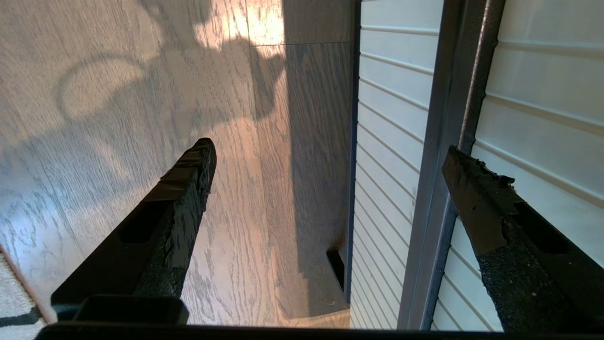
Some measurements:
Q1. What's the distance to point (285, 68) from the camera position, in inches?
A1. 14.5 inches.

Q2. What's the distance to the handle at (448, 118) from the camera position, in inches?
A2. 5.9 inches.

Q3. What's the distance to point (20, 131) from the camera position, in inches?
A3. 13.1 inches.

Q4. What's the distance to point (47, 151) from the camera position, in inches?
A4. 13.7 inches.

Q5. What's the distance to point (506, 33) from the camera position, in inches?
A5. 4.8 inches.

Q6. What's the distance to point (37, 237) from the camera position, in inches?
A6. 15.4 inches.

